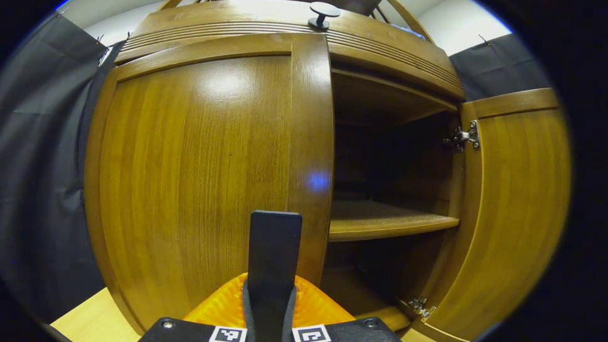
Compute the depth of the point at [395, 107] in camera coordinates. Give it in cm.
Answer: Somewhere near 32.7 centimetres.
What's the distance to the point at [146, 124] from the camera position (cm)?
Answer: 14.8 centimetres.
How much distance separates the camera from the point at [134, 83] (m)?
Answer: Estimated at 0.146 metres.
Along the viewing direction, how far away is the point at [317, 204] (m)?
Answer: I'd estimate 0.147 metres.
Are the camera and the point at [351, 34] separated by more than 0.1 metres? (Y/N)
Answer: Y
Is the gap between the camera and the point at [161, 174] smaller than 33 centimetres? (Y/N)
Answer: Y
